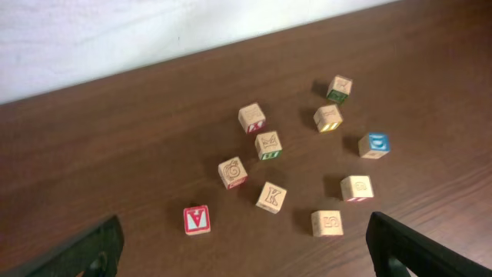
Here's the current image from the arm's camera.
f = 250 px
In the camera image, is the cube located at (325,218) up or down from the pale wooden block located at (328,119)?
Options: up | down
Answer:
down
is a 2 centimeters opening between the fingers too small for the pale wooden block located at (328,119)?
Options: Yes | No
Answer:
Yes
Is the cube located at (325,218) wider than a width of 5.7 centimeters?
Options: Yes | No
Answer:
No
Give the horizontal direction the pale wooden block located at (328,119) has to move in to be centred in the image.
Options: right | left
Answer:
left
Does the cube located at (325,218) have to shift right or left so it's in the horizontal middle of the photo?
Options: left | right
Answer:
left
